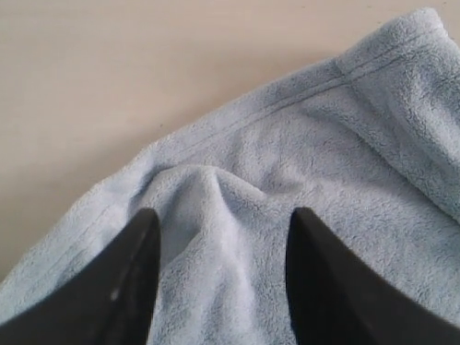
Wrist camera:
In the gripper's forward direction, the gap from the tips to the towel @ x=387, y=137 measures 17.9 centimetres.
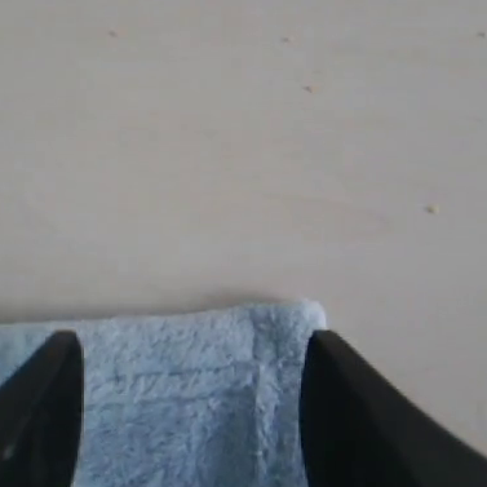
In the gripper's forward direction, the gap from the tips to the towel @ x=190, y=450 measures 2.0 centimetres.
